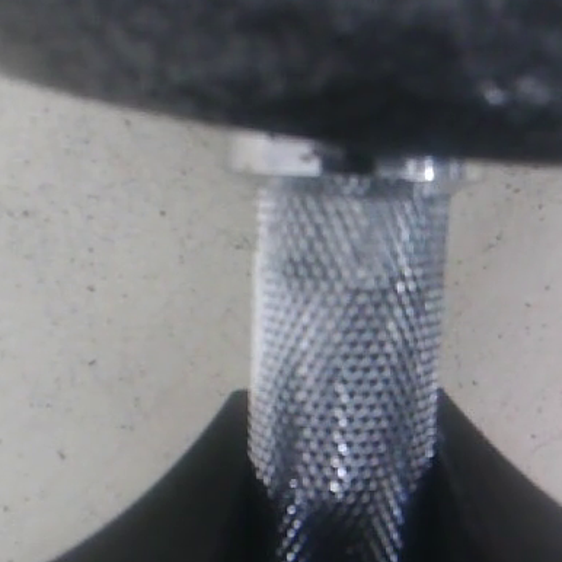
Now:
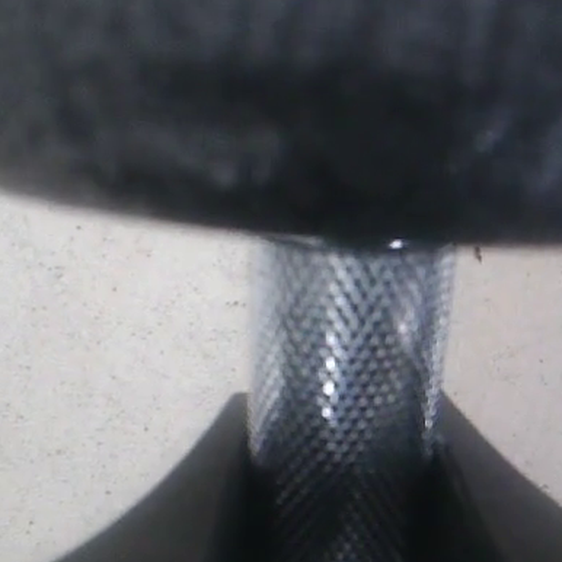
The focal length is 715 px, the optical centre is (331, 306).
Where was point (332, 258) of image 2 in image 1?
moved
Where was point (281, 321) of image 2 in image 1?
moved
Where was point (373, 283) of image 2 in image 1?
moved
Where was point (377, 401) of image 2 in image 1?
moved
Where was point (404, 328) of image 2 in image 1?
moved
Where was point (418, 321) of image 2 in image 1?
moved
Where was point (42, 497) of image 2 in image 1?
out of view
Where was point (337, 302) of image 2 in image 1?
moved
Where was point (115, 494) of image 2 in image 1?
[102, 296]
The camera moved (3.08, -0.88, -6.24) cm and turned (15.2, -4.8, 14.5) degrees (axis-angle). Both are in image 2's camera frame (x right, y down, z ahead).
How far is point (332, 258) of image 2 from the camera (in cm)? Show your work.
In image 1: it moved, so can't triangulate
Depth ≈ 8.6 cm
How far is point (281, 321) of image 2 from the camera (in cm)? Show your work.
In image 1: it moved, so can't triangulate
Depth ≈ 9.0 cm
